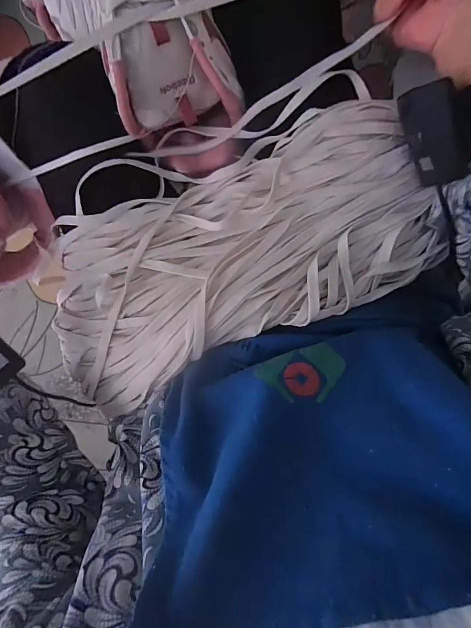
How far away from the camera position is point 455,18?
0.245 m

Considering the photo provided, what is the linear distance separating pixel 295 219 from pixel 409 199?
0.095 meters

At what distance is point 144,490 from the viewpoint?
246mm

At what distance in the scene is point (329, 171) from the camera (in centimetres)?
28.8

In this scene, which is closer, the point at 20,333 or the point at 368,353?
the point at 368,353

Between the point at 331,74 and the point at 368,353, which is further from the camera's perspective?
the point at 331,74

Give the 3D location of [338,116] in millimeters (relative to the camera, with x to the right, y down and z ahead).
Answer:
(85, -164, 289)

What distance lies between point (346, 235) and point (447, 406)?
0.470 ft

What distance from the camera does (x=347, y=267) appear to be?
0.287 metres

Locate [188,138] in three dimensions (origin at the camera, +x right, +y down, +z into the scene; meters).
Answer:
(-0.045, -0.168, 0.329)

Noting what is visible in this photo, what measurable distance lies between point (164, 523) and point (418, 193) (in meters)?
0.308

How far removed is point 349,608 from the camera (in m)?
0.143

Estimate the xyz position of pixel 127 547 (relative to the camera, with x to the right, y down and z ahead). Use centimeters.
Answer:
(-6.9, 14.8, 22.4)

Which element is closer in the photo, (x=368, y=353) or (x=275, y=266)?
(x=368, y=353)

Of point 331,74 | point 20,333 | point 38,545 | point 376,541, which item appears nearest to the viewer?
point 376,541

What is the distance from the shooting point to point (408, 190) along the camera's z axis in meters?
0.286

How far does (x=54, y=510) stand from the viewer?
286 millimetres

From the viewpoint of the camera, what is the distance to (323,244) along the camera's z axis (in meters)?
0.285

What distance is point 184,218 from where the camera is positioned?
31.2cm

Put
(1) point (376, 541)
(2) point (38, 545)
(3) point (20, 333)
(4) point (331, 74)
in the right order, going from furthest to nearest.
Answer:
(3) point (20, 333)
(4) point (331, 74)
(2) point (38, 545)
(1) point (376, 541)

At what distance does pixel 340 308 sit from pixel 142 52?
25.2 cm

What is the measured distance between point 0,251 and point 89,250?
0.151m

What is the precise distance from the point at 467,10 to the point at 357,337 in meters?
0.237
